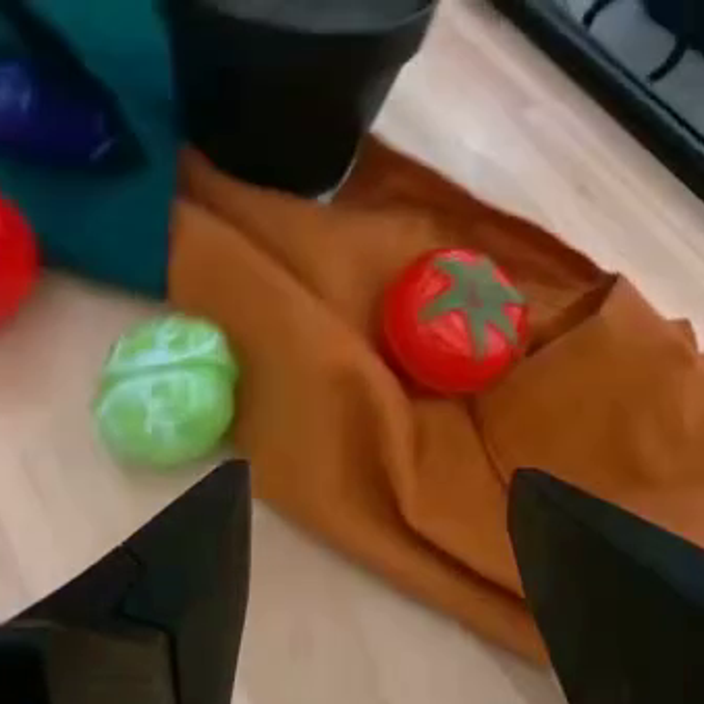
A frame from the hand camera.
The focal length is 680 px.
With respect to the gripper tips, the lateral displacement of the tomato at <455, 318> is 3.9 centimeters to the right.
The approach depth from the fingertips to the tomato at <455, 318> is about 13.6 centimeters.
